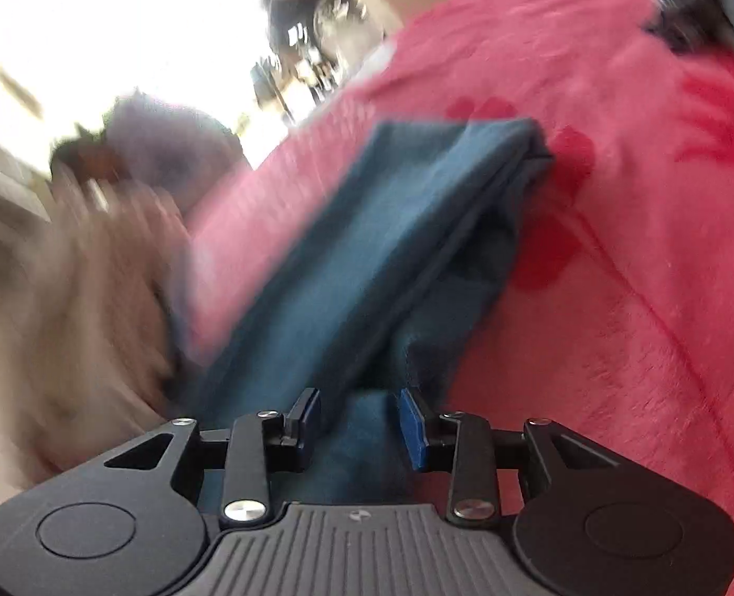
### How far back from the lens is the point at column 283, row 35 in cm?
147 centimetres

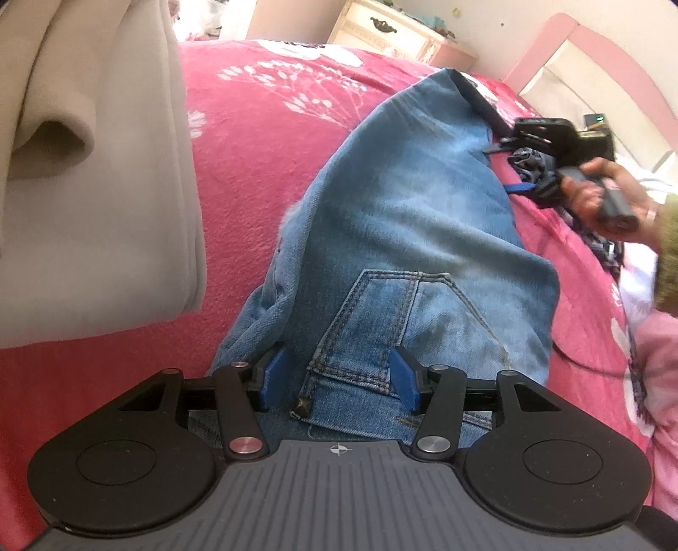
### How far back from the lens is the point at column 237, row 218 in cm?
18 centimetres

